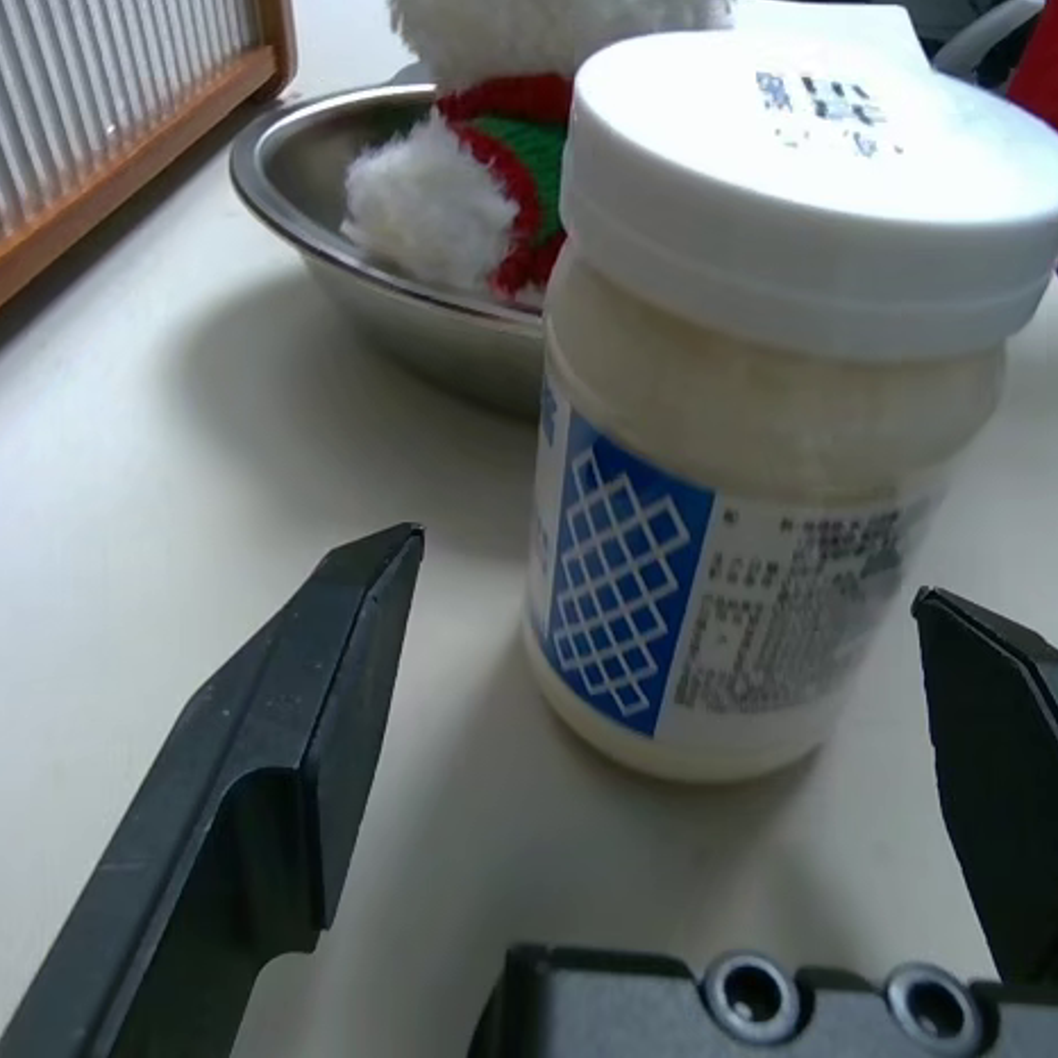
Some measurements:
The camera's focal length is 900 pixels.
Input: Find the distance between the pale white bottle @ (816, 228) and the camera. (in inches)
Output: 3.3 inches
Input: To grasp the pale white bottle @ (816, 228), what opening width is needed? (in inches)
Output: 2.0 inches
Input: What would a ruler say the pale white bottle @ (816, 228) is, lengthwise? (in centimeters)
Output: 10.6 centimeters
